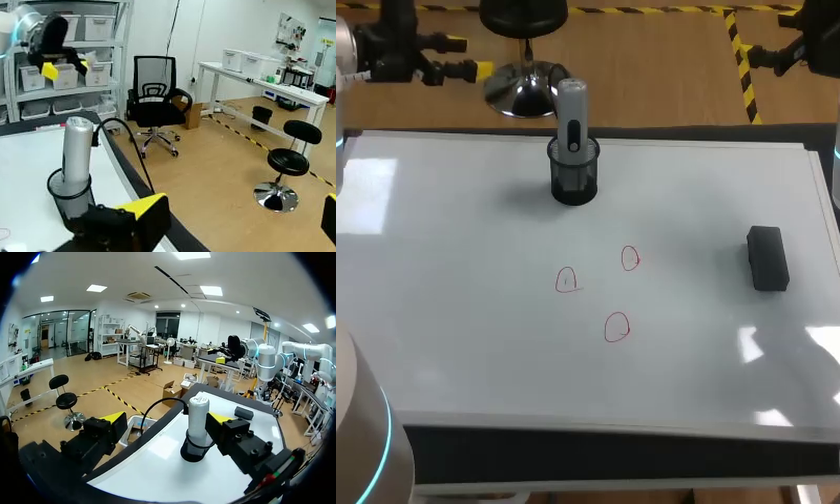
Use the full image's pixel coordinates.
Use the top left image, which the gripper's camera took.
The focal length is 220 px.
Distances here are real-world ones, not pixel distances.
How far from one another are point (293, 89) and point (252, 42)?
1982mm

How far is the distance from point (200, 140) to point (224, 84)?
1.474 meters

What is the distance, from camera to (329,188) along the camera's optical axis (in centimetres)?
154.4

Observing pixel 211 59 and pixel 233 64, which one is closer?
pixel 233 64

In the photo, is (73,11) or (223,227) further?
(73,11)

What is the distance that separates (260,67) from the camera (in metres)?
1.972

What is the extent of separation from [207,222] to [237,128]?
166.7cm

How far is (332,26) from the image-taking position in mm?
4081

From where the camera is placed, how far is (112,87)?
2118 millimetres

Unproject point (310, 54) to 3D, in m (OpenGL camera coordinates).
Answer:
(3.638, 1.939, -4.621)

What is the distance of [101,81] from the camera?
2041 millimetres

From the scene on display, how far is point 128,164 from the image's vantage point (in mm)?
585

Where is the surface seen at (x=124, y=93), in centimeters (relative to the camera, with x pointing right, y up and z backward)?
(-47.9, 32.7, -227.7)

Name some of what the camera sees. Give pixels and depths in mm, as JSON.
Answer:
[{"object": "probe", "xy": [79, 147], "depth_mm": 331}]

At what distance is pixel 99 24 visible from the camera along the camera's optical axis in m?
1.812

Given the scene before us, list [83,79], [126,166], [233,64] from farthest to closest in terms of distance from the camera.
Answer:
[233,64] > [83,79] > [126,166]

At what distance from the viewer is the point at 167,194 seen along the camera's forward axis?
1584 mm

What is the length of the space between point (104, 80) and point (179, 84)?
1267 millimetres
